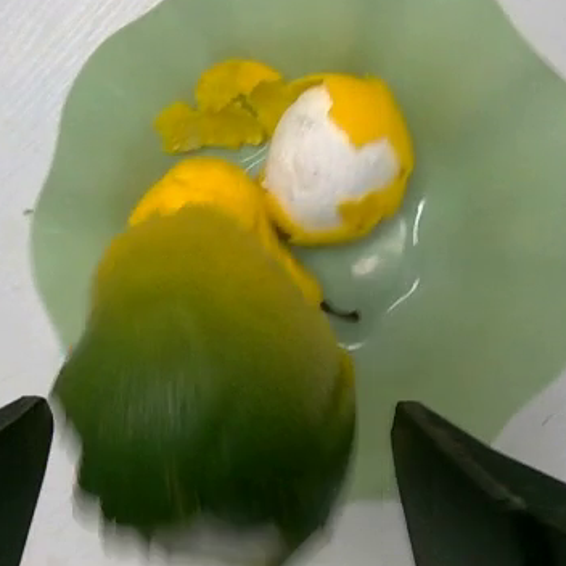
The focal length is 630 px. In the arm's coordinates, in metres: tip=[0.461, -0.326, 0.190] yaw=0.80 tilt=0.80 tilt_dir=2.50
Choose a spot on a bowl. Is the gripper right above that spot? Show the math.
Bowl: at (468, 287)
Spot straight below the gripper: (217, 413)
Error right in the picture ≈ 0.087 m
Error up in the picture ≈ 0.029 m
Picture right, in the arm's axes = (cos(yaw), sin(yaw)) = (cos(0.80), sin(0.80)) = (0.697, 0.717)
Picture up, in the arm's axes = (-sin(yaw), cos(yaw)) = (-0.717, 0.697)
Move = error right × picture right + error up × picture up = 0.087 × (0.697, 0.717) + 0.029 × (-0.717, 0.697) = (0.040, 0.083) m
Goal = tip + move = (0.461, -0.326) + (0.040, 0.083) = (0.501, -0.243) m
Distance to move = √(0.040² + 0.083²) = 0.092 m
Lined up (within 0.02 m)? 0.092 ≥ 0.02, so no
